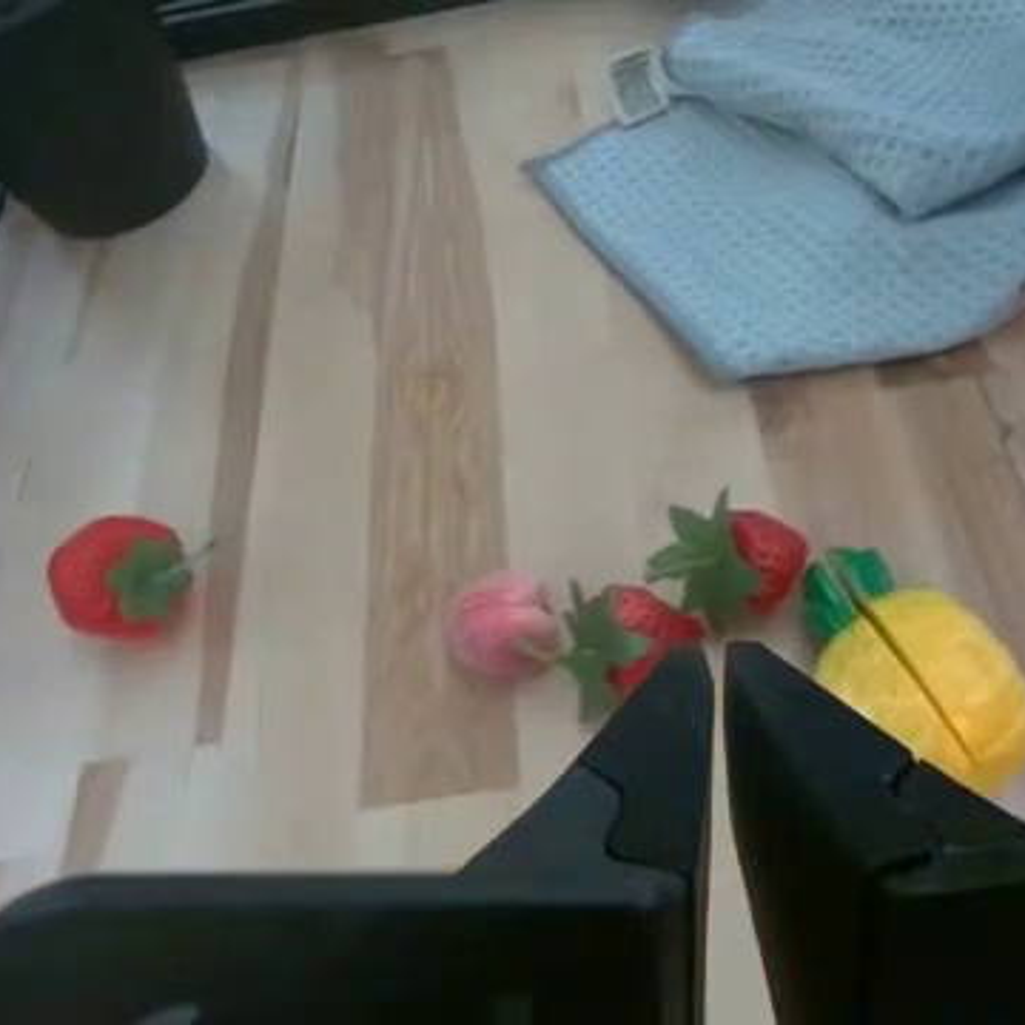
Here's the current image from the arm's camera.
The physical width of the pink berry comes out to 3.1 cm.
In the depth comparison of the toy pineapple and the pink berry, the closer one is the toy pineapple.
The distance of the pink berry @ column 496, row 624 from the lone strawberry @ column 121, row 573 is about 11.6 cm.
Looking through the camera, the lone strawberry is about 27.5 cm away.
